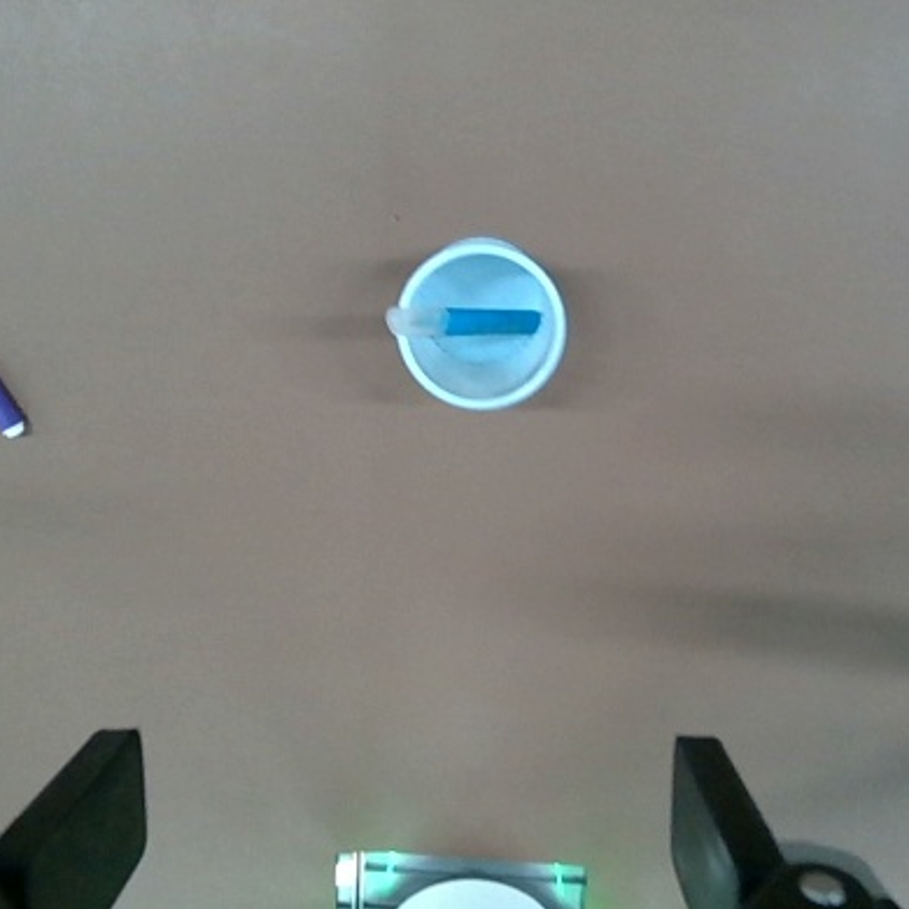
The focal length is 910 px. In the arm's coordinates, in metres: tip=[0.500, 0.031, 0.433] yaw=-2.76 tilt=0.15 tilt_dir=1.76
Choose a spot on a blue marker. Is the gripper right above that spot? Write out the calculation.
Blue marker: pixel (490, 320)
Where the gripper would land: (471, 352)
Error right in the image ≈ 0.013 m
Error up in the image ≈ 0.024 m
Image right, in the arm's axes = (cos(yaw), sin(yaw)) = (cos(-2.76), sin(-2.76)) = (-0.928, -0.372)
Image up, in the arm's axes = (-sin(yaw), cos(yaw)) = (0.372, -0.928)
Move = error right · image right + error up · image up = 0.013 · (-0.928, -0.372) + 0.024 · (0.372, -0.928) = (-0.003, -0.027) m
New position = tip + move = (0.500, 0.031) + (-0.003, -0.027) = (0.497, 0.004) m
Distance to move = √((-0.003)² + (-0.027)²) = 0.027 m
Lined up (within 0.02 m)? 0.027 ≥ 0.02, so no
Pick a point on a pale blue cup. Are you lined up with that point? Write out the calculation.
Pale blue cup: pixel (485, 385)
Where the gripper would land: (471, 352)
Error right in the image ≈ 0.009 m
Error up in the image ≈ -0.011 m
Image right, in the arm's axes = (cos(yaw), sin(yaw)) = (cos(-2.76), sin(-2.76)) = (-0.928, -0.372)
Image up, in the arm's axes = (-sin(yaw), cos(yaw)) = (0.372, -0.928)
Move = error right · image right + error up · image up = 0.009 · (-0.928, -0.372) + (-0.011) · (0.372, -0.928) = (-0.012, 0.007) m
New position = tip + move = (0.500, 0.031) + (-0.012, 0.007) = (0.488, 0.038) m
Distance to move = √((-0.012)² + 0.007²) = 0.014 m
Lined up (within 0.02 m)? 0.014 < 0.02, so yes
